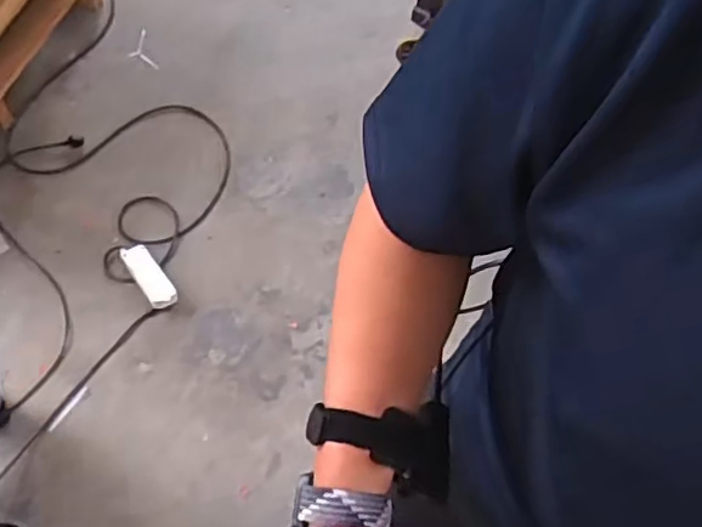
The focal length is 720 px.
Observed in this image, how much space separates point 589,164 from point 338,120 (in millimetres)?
1814

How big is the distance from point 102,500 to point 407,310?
1.241 metres

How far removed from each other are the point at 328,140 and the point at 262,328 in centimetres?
59.3

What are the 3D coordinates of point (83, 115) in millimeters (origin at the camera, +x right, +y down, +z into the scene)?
(-748, -412, 1999)

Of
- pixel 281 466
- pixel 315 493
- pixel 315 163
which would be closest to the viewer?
pixel 315 493

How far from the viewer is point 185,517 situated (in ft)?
4.818

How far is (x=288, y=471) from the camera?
1.479 metres

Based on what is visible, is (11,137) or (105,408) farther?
(11,137)

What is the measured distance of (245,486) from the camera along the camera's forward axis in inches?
58.56

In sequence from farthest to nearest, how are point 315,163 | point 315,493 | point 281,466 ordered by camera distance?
point 315,163 → point 281,466 → point 315,493

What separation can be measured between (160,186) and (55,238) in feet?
1.028

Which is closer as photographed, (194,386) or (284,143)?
(194,386)

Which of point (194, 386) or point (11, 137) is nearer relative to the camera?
point (194, 386)

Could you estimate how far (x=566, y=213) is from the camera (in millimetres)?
276

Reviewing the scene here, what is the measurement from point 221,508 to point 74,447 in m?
0.349

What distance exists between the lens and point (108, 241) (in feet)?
5.882

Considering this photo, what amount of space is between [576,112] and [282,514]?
1.319 metres

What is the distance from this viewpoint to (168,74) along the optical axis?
2173mm

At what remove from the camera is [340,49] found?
210.3cm

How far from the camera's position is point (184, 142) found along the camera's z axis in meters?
1.985

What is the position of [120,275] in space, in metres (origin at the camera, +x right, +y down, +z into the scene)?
(-0.559, 0.028, 1.739)

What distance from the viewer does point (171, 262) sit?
1.776 metres

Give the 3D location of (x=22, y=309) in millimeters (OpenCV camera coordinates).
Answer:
(-761, 106, 1660)
